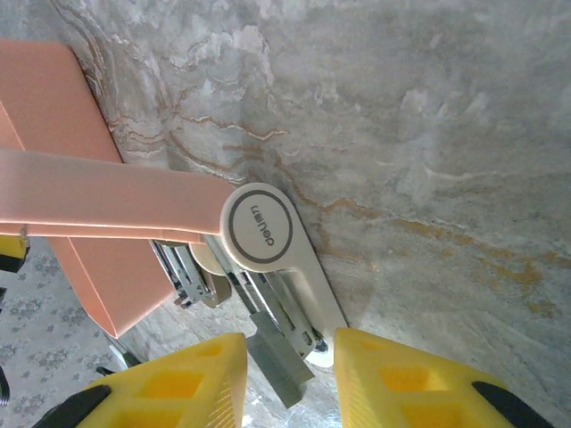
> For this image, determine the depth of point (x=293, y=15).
That's 8.1 cm.
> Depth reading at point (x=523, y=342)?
Close to 7.1 cm.
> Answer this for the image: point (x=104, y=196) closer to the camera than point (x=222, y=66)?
yes
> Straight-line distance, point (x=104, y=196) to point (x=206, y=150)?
approx 5.9 cm
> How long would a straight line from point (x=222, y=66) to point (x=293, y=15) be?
Roughly 3.4 cm in a straight line.
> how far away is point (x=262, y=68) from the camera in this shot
9.5 cm, roughly.
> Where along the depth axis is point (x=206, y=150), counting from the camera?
Maybe 13.3 cm.
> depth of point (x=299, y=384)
Approximately 9.8 cm.
